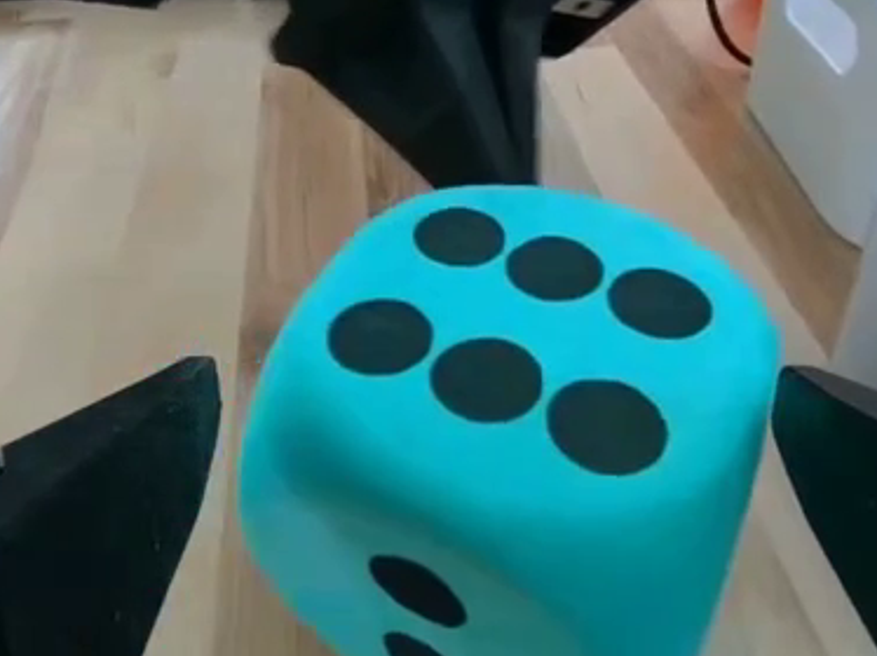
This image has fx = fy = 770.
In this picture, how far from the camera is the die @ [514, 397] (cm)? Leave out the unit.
9.7
